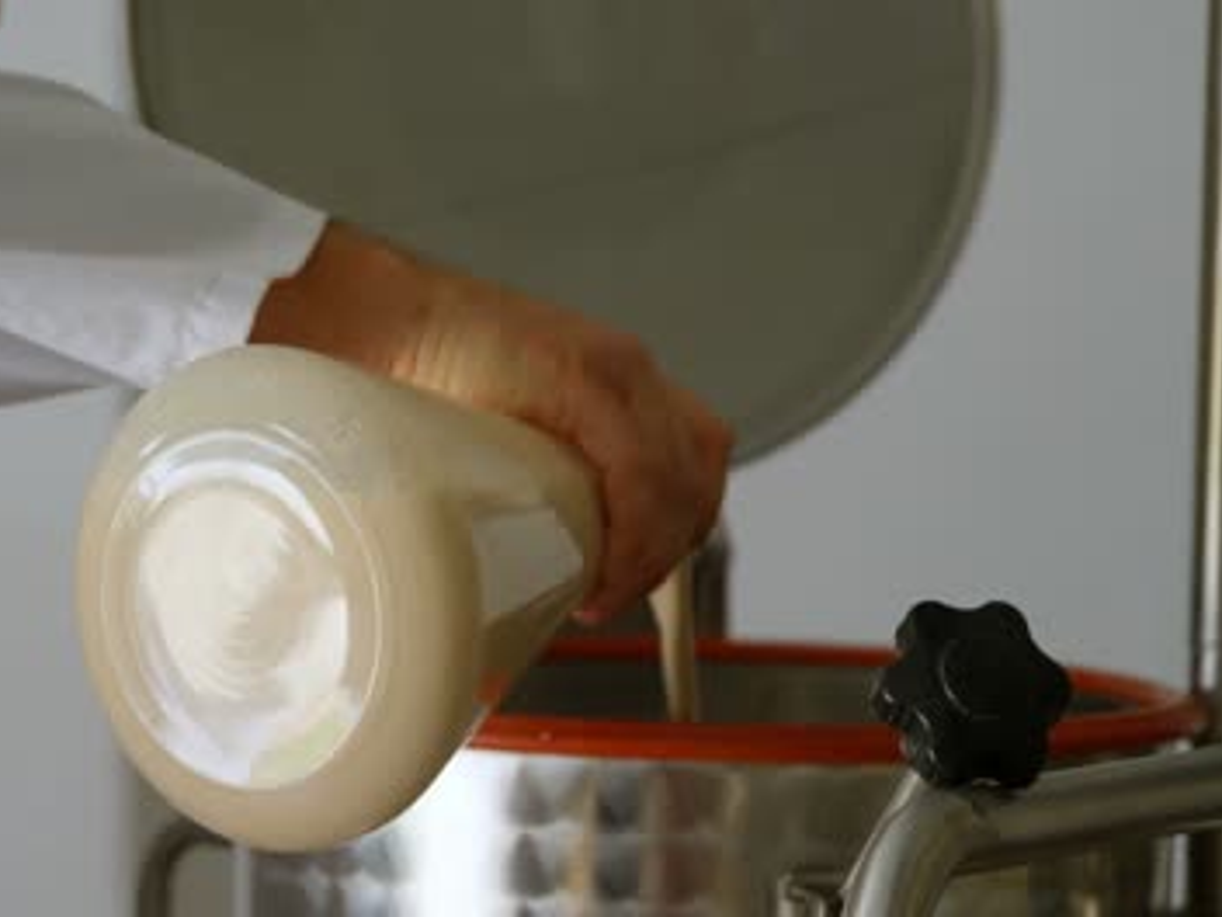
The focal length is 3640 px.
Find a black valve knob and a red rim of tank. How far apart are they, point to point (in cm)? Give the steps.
Black valve knob: pixel (970, 696), depth ≈ 143.3 cm
Red rim of tank: pixel (824, 741), depth ≈ 174.2 cm
Offset in the image plane ≈ 5.2 cm
Depth offset = 174.2 - 143.3 = 30.9 cm
Distance = √(offset in the image plane² + depth offset²) = √(5.2² + 30.9²) = 31.3 cm
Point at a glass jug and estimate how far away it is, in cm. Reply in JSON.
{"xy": [321, 585], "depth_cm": 135.1}
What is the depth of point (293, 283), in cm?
151.6
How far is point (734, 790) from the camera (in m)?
1.742
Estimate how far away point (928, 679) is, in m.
1.448
